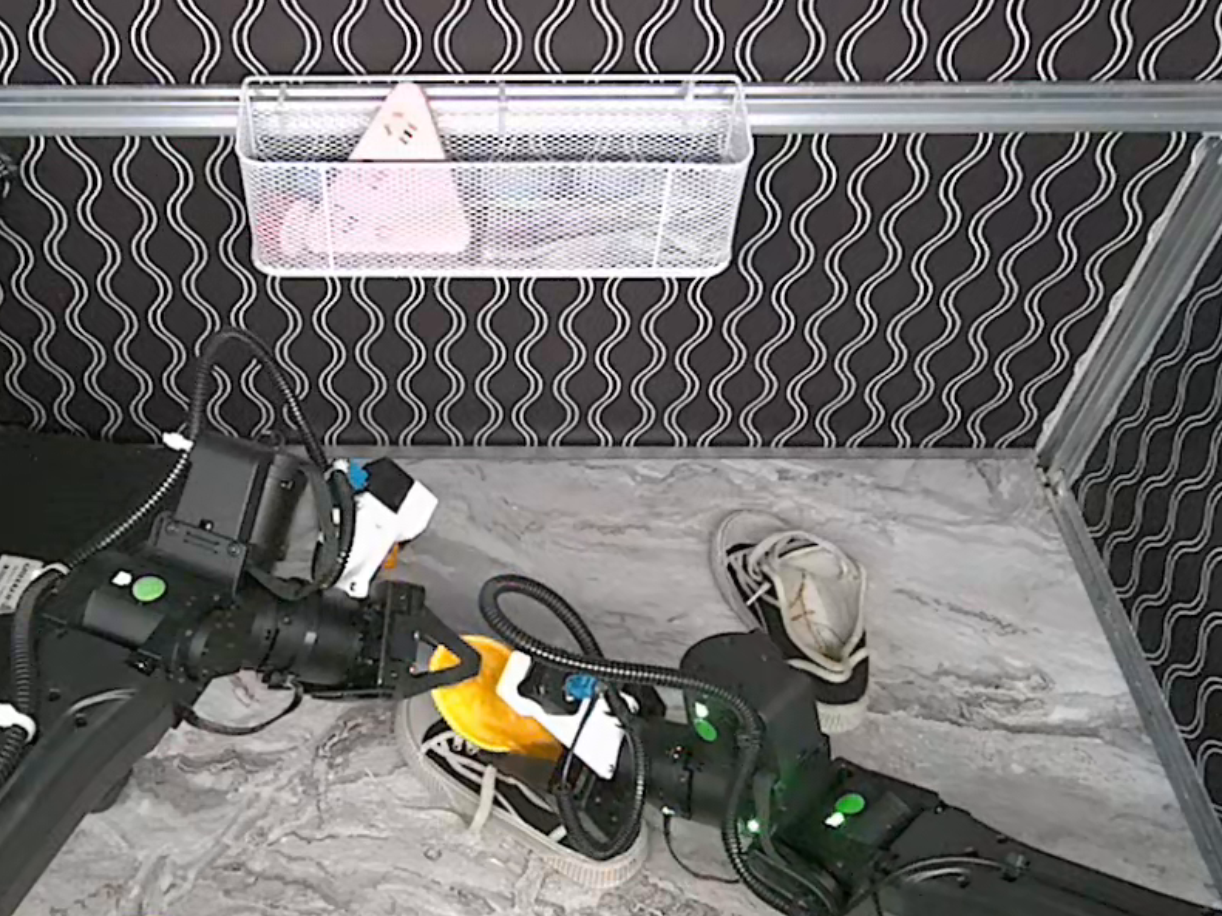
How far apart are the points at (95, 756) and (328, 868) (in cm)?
45.6
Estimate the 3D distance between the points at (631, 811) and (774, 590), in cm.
37.4
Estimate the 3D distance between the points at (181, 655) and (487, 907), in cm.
45.9
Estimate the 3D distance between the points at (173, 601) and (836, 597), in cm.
70.0
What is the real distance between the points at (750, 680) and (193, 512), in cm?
31.0
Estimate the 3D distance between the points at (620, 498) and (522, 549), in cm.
12.8
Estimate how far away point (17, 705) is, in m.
0.49
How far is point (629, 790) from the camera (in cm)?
69.6
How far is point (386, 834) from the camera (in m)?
0.95
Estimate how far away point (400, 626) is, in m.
0.66
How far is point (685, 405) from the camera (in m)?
1.23
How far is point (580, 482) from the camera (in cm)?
121.2
